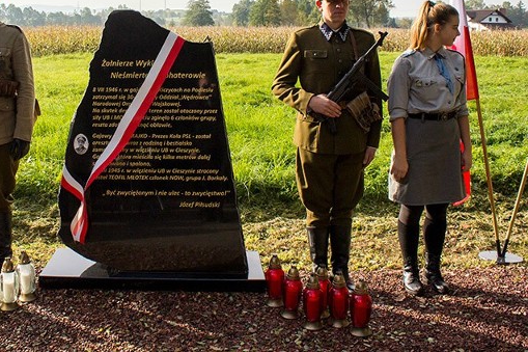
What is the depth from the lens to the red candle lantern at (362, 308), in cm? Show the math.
Edges: (361, 279), (361, 337)
True size across the view ≈ 32.8 cm
Size in pixels = 337 - 279 = 58 px
Focal length ≈ 650 px
Distance from the camera = focal length * true size / size in pixels = 650 * 32.8 / 58 = 367.6 cm
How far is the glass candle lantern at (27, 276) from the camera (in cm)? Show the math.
Edges: (24, 250), (29, 302)
True size across the view ≈ 33.4 cm
Size in pixels = sqrt((29 - 24)^2 + (302 - 250)^2) = 52 px
Distance from the camera = focal length * true size / size in pixels = 650 * 33.4 / 52 = 417.5 cm
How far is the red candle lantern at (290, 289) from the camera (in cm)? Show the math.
Edges: (294, 266), (290, 319)
True size across the view ≈ 32.3 cm
Size in pixels = sqrt((294 - 290)^2 + (319 - 266)^2) = 53 px
Distance from the camera = focal length * true size / size in pixels = 650 * 32.3 / 53 = 396.1 cm
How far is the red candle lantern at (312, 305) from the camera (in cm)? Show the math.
Edges: (312, 273), (312, 330)
True size across the view ≈ 33.1 cm
Size in pixels = 330 - 273 = 57 px
Distance from the camera = focal length * true size / size in pixels = 650 * 33.1 / 57 = 377.5 cm
